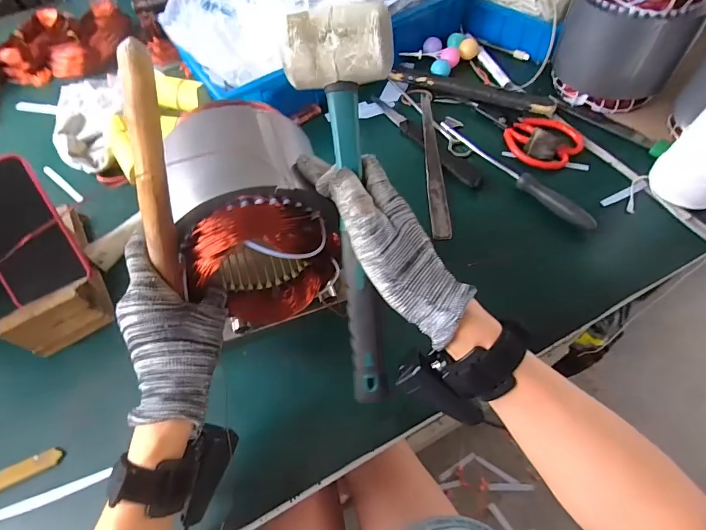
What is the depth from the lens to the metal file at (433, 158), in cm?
53.9
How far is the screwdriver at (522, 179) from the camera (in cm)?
50.8
